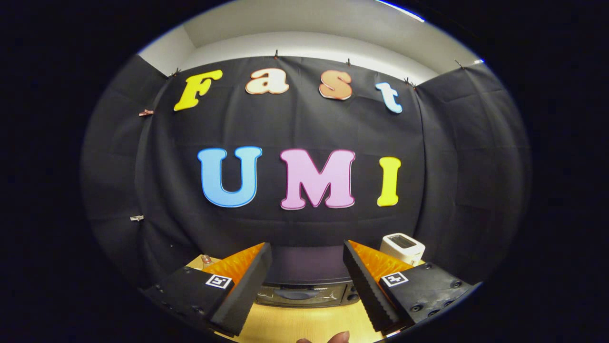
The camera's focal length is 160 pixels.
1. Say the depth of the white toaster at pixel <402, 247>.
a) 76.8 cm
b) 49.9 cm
b
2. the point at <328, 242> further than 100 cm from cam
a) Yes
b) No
b
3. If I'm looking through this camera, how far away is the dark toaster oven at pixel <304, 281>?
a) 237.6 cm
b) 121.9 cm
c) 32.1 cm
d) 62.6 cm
c
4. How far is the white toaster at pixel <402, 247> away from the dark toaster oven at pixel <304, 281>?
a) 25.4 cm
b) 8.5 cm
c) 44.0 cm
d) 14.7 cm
c
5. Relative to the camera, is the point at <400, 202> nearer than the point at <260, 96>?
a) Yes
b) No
b
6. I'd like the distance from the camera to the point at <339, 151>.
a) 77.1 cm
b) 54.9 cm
a
